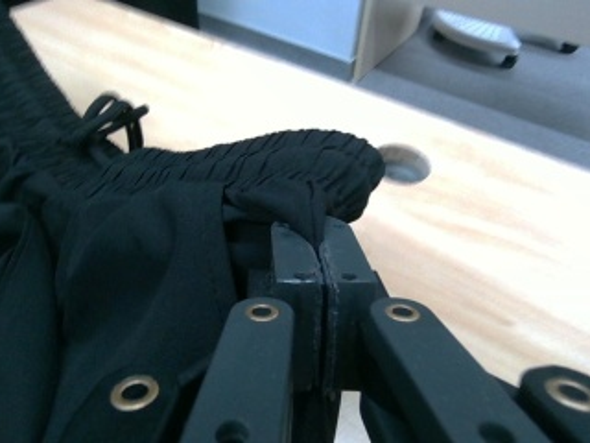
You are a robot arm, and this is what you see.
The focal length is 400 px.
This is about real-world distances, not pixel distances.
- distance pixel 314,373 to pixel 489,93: 169.0 cm
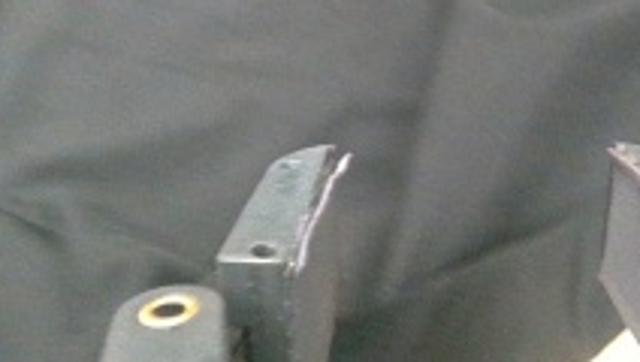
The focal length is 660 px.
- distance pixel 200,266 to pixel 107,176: 4.2 cm
